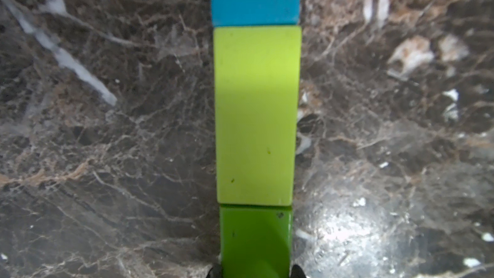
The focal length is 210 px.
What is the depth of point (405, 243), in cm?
9.8
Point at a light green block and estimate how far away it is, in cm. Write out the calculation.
Position in the image: (256, 54)
Edge pixels: (215, 115), (296, 115)
Size in the image = 296 - 215 = 81 px
Actual size: about 2.9 cm
Depth = focal length * actual size / size in the image = 210 * 2.9 / 81 = 7.5 cm
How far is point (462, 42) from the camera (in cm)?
8.0
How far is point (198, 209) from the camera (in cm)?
10.1
